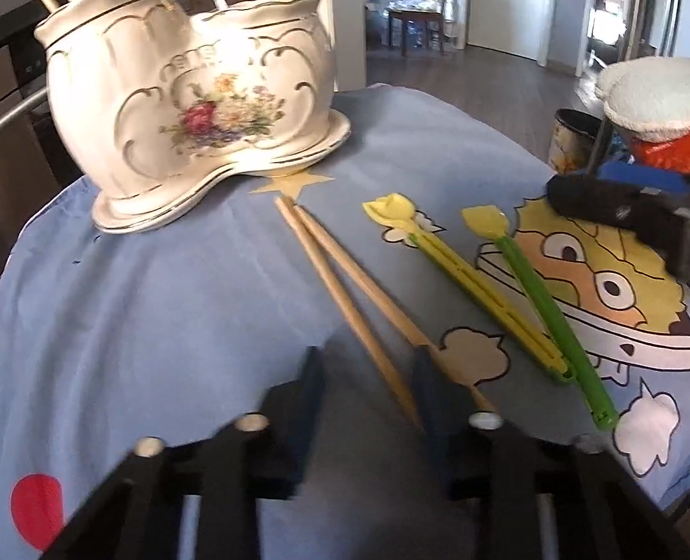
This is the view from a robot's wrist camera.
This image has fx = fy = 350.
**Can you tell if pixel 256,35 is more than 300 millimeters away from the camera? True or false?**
False

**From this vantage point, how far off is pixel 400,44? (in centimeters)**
It's about 245.7 centimeters away.

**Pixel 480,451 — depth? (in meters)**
Pixel 480,451 sits about 0.068 meters away.

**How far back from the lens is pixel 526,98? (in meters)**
The depth is 1.769 meters.

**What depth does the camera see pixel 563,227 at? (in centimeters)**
Estimated at 17.5 centimeters.

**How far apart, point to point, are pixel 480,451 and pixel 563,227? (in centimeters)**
Around 16.2 centimeters, point to point.

